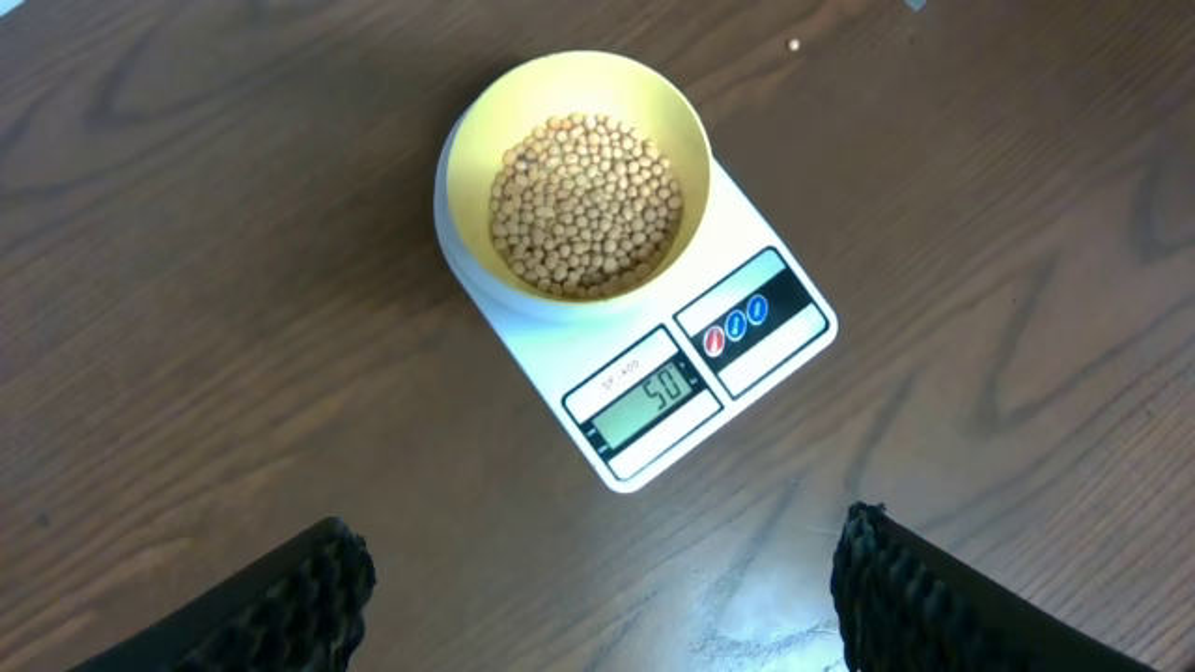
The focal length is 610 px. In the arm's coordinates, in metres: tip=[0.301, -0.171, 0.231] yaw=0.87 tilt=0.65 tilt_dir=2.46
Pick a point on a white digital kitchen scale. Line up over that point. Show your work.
White digital kitchen scale: at (695, 374)
Where the gripper would land: (607, 487)
Gap right in the image: about 0.045 m
Gap up in the image: about 0.058 m
Image right, in the arm's axes = (cos(yaw), sin(yaw)) = (cos(0.87), sin(0.87)) = (0.645, 0.764)
Image up, in the arm's axes = (-sin(yaw), cos(yaw)) = (-0.764, 0.645)
Move = gap right * image right + gap up * image up = 0.045 * (0.645, 0.764) + 0.058 * (-0.764, 0.645) = (-0.015, 0.072) m
New position = tip + move = (0.301, -0.171) + (-0.015, 0.072) = (0.286, -0.099) m
Length of the move = sqrt((-0.015)^2 + 0.072^2) = 0.074 m
Lined up to begin with (within 0.02 m)? 0.074 >= 0.02, so no
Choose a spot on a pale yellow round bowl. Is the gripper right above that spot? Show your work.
Pale yellow round bowl: at (689, 137)
Where the gripper would land: (607, 487)
Gap right in the image: about 0.038 m
Gap up in the image: about 0.161 m
Image right, in the arm's axes = (cos(yaw), sin(yaw)) = (cos(0.87), sin(0.87)) = (0.645, 0.764)
Image up, in the arm's axes = (-sin(yaw), cos(yaw)) = (-0.764, 0.645)
Move = gap right * image right + gap up * image up = 0.038 * (0.645, 0.764) + 0.161 * (-0.764, 0.645) = (-0.098, 0.133) m
New position = tip + move = (0.301, -0.171) + (-0.098, 0.133) = (0.203, -0.038) m
Length of the move = sqrt((-0.098)^2 + 0.133^2) = 0.165 m
Lined up (within 0.02 m)? 0.165 >= 0.02, so no
